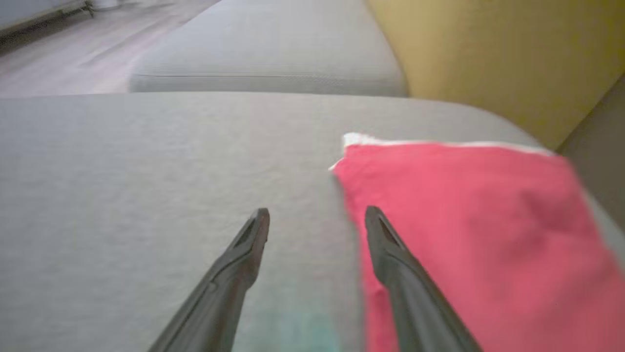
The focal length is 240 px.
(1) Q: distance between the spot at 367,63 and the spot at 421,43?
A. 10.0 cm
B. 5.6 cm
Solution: A. 10.0 cm
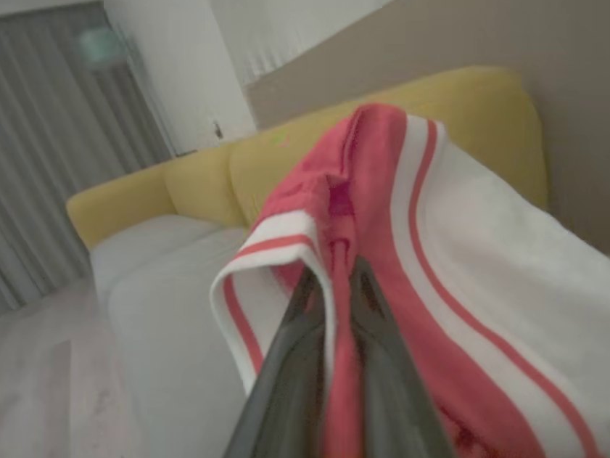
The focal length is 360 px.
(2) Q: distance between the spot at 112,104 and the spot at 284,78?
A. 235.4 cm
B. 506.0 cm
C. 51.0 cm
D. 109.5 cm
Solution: A. 235.4 cm
